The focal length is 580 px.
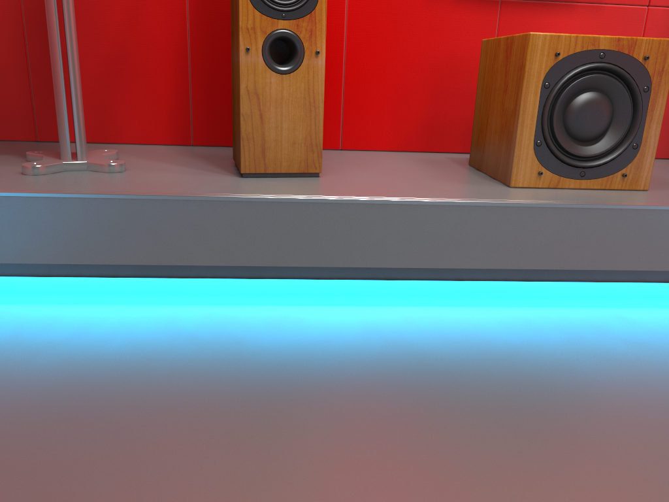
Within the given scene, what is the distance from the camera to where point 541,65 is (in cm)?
134

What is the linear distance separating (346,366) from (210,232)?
16.4 inches

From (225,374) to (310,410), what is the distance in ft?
0.60

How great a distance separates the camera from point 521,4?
188 cm

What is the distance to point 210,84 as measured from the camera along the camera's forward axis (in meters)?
1.88

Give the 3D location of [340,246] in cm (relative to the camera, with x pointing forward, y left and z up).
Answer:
(125, -1, 1)

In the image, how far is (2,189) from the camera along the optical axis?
3.87 ft

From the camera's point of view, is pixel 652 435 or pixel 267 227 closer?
pixel 652 435

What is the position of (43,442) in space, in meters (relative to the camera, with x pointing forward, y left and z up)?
(0.81, 0.41, -0.27)

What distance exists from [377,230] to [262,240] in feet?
0.81

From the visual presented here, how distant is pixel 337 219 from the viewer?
1.24 metres

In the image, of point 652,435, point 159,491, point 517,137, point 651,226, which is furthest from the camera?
point 517,137

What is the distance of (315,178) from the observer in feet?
4.78

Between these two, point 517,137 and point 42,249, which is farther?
point 517,137

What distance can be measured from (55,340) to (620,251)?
121 cm

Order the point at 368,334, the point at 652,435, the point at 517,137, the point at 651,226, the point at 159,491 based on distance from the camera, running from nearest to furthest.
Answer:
the point at 159,491, the point at 652,435, the point at 368,334, the point at 651,226, the point at 517,137

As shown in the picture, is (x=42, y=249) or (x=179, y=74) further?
(x=179, y=74)

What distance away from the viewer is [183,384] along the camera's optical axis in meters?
0.97

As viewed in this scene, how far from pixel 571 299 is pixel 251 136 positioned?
0.87m

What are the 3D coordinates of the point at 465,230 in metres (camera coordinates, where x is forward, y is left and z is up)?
(1.26, -0.29, 0.04)

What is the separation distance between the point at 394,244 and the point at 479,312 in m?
0.26

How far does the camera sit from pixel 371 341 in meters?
1.15

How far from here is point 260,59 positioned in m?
1.35
